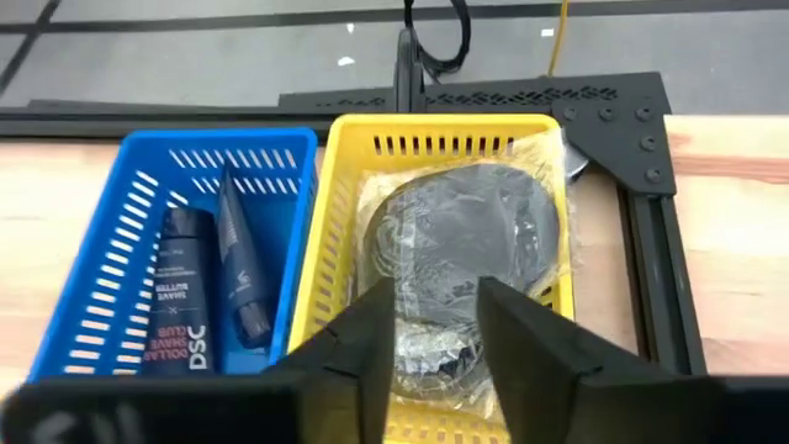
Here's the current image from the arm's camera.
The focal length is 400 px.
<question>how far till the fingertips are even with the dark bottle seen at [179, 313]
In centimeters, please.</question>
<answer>About 9 centimeters along the axis.</answer>
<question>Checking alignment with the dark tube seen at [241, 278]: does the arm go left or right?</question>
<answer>Hmm, left.</answer>
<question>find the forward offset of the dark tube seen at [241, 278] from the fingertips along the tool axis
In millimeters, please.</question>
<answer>89 millimeters along the approach axis.</answer>
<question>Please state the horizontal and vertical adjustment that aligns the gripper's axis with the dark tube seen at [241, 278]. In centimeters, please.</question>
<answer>The gripper should go 9 centimeters to the left and 4 centimeters down.</answer>
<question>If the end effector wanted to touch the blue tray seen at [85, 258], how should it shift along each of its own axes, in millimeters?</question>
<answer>In the end effector's own frame, reaching the blue tray seen at [85, 258] takes a move of 166 millimeters to the left, 29 millimeters down and 81 millimeters forward.</answer>
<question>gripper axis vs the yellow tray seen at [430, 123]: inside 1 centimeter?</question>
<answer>no</answer>
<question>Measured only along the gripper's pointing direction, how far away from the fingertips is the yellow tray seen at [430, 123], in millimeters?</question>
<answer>Something like 114 millimeters.</answer>
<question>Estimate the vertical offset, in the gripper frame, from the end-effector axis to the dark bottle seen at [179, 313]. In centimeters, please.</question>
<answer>It's 7 centimeters down.</answer>
